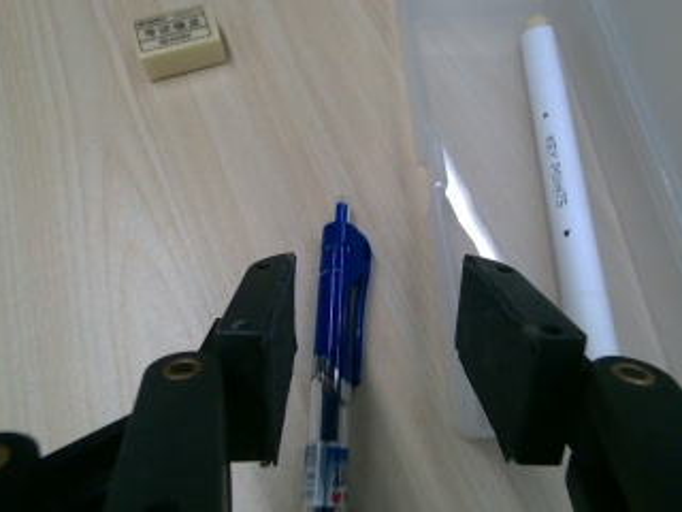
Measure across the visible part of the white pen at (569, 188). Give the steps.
Physical size ≈ 1.2 cm
Edges: (547, 193), (584, 186)
Size in the image = √((584 - 547)² + (193 - 186)²) = 38 px
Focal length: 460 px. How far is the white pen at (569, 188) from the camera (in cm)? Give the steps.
Depth = focal length · physical size / size in the image = 460 · 1.2 / 38 = 14.5 cm
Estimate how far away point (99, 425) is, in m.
0.132
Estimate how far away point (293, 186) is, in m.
0.165
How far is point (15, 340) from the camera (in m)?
0.142
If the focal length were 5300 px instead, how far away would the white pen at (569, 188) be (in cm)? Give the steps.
Depth = focal length · physical size / size in the image = 5300 · 1.2 / 38 = 167.4 cm
